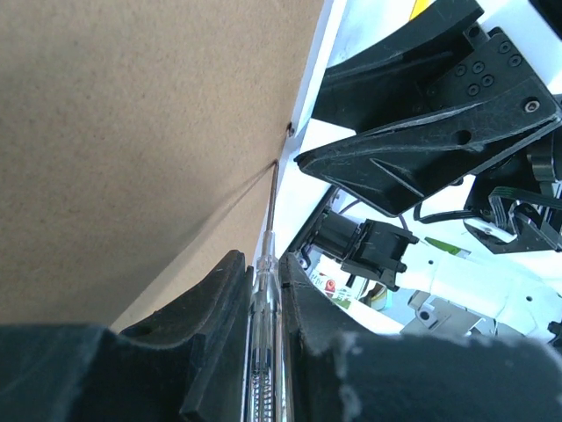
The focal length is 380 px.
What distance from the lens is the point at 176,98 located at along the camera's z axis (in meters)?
0.10

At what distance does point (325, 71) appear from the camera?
20.8cm

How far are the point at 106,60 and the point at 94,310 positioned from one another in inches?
2.89

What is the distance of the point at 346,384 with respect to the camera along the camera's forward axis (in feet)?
0.10

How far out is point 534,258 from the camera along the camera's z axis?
14.14 inches

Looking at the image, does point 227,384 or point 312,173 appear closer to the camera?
point 227,384

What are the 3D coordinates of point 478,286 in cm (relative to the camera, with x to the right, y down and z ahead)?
(25.7, 9.8, 49.6)

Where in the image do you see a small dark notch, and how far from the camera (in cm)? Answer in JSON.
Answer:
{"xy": [291, 129], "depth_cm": 19.6}

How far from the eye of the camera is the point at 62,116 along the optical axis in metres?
0.07

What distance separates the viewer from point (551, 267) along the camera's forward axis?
35.8 centimetres

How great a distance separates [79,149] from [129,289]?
61 mm

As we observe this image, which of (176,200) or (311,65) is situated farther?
(311,65)

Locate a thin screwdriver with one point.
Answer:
(267,302)

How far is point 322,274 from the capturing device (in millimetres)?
1041

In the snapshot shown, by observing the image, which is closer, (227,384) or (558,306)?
(227,384)

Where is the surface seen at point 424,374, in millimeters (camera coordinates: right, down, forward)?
(12, 14, 31)

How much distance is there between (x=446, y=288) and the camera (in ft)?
1.69

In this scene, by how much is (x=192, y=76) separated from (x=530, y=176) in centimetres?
28.5

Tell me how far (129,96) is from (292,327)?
61mm
